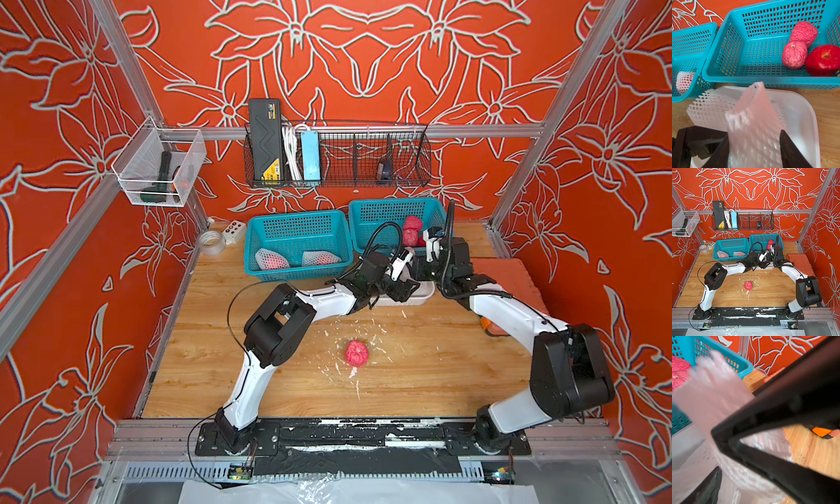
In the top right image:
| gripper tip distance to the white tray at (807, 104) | 12.3 centimeters |
